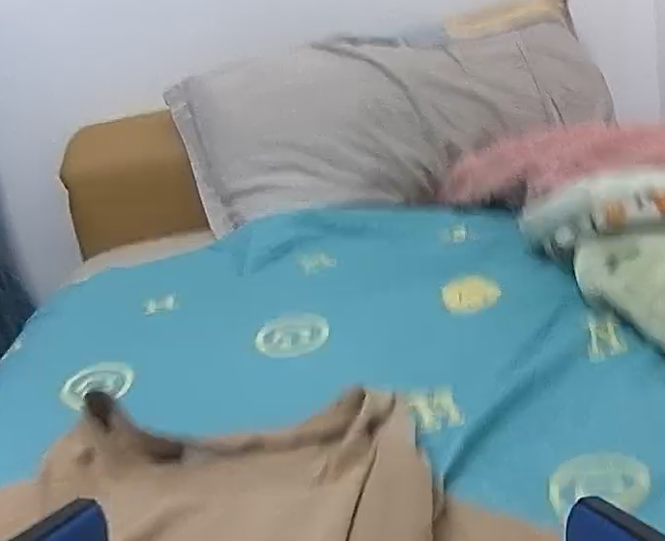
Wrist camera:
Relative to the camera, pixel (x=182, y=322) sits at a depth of 80.9 centimeters.
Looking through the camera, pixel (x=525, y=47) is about 111.6 centimeters away.
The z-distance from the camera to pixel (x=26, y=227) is 134.9 centimeters.
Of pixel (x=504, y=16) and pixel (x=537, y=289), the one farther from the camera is pixel (x=504, y=16).
